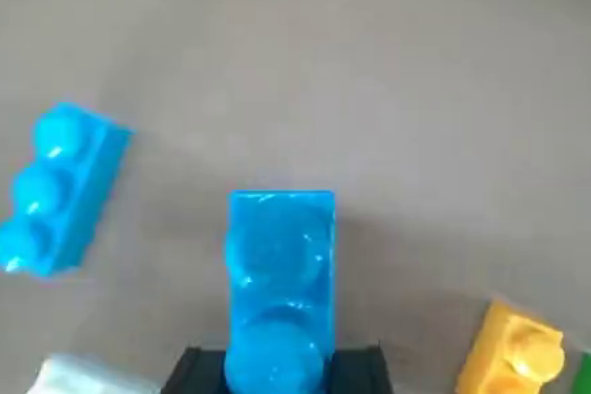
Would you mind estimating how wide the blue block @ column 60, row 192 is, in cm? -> About 5.3 cm
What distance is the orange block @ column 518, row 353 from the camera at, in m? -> About 0.278 m
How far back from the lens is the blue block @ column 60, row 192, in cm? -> About 28.3 cm
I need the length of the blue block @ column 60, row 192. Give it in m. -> About 0.094 m
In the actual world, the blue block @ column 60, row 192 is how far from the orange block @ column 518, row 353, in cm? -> About 25.9 cm
